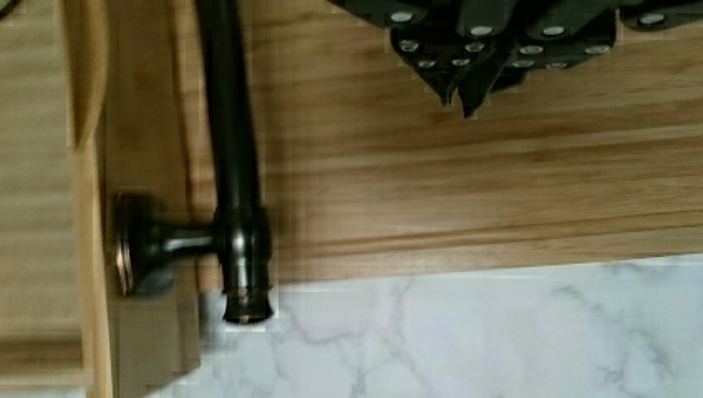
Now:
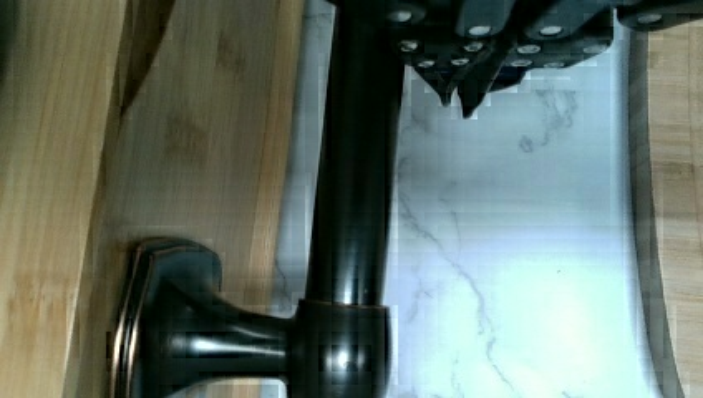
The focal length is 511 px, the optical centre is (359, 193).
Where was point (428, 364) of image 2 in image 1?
out of view
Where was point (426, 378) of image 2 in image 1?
out of view
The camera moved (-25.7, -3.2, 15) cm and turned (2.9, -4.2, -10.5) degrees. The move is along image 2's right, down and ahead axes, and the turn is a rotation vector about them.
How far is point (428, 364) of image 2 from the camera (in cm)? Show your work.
In image 1: out of view, so can't triangulate
Depth ≈ 20.8 cm
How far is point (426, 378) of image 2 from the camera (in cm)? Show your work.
In image 1: out of view, so can't triangulate
Depth ≈ 20.7 cm
